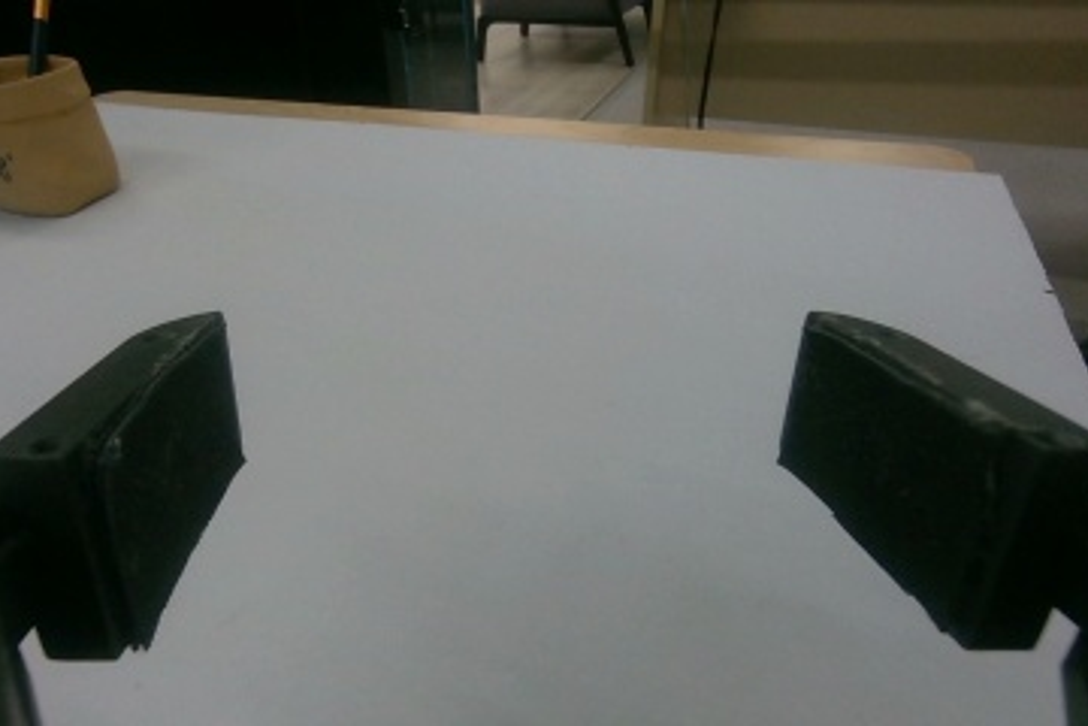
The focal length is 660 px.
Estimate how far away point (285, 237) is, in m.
0.35
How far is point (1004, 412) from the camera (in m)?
0.07
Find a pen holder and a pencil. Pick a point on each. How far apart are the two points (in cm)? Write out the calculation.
Pen holder: at (34, 149), depth ≈ 37.0 cm
Pencil: at (34, 62), depth ≈ 38.9 cm
Difference across the image ≈ 6.0 cm
Depth difference = 38.9 - 37.0 = 1.9 cm
Straight-line distance = √(difference across the image² + depth difference²) = √(6.0² + 1.9²) = 6.3 cm
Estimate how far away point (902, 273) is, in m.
0.28
